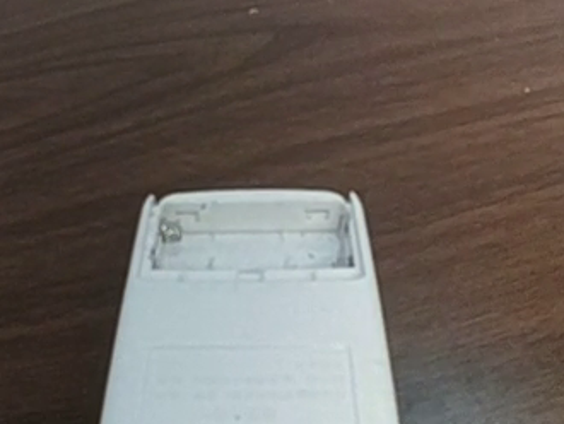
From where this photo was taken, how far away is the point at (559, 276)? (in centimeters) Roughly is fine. approximately 14 centimeters
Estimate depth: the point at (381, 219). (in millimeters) approximately 152 millimeters
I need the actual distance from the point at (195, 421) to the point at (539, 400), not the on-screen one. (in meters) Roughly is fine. approximately 0.08 meters
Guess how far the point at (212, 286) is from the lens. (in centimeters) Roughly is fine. approximately 12 centimeters
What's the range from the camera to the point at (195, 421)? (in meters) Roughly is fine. approximately 0.09 meters
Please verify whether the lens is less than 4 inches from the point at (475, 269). no
